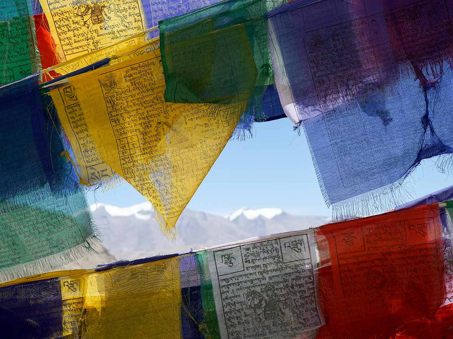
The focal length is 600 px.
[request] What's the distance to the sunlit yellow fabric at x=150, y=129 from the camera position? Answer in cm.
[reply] Estimated at 92.9 centimetres.
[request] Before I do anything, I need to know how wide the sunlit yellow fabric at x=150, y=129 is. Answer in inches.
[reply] 11.6 inches, roughly.
